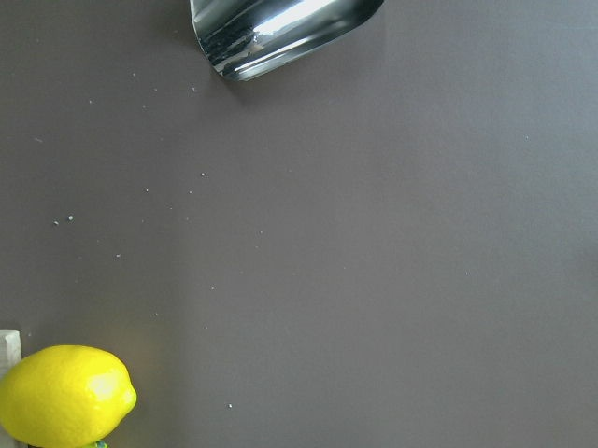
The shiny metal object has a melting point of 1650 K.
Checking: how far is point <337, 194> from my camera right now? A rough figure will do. Roughly 335 mm.
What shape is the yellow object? Oval with a pointed tip
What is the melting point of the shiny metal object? Its melting point is 1650 K.
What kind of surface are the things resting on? A plain dark grey surface
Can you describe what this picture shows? A yellow lemon sits at the lower left of a dark grey surface dotted with small crumbs, with part of a shiny curved metal object at the top.
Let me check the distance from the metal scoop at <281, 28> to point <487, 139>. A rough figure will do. Roughly 178 mm.
